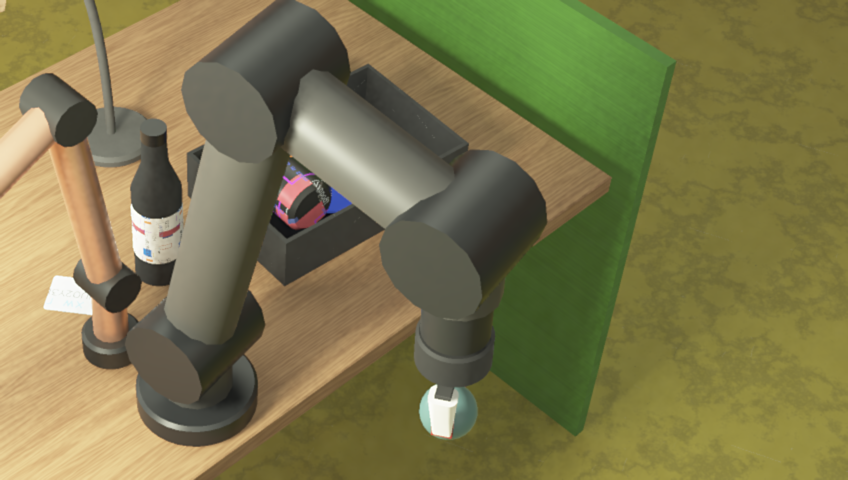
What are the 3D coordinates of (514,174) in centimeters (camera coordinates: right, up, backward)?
(7.8, 5.7, -138.7)

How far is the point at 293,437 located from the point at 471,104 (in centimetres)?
66.4

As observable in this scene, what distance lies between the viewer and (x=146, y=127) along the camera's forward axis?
1799 millimetres

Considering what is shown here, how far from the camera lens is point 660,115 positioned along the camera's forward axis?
2.136 meters

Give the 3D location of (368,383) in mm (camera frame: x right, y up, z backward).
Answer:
(-92, -238, -2656)

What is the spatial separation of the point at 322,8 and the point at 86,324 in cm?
71.5

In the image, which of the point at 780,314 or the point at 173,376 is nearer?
the point at 173,376

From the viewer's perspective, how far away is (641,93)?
83.51 inches

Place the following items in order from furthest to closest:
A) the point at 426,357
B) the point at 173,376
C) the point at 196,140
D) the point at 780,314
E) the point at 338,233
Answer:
1. the point at 780,314
2. the point at 196,140
3. the point at 338,233
4. the point at 173,376
5. the point at 426,357

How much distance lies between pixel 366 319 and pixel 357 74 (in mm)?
383

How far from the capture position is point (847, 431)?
267.2 centimetres

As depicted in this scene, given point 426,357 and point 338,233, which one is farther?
point 338,233

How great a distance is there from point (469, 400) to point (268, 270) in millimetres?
499

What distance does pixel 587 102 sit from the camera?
2204 millimetres

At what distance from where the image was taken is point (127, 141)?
2093 millimetres

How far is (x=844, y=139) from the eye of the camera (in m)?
3.204

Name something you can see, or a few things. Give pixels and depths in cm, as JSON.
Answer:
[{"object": "bottle", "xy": [156, 207], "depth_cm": 184.9}]

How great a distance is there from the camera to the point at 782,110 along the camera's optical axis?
3251 mm
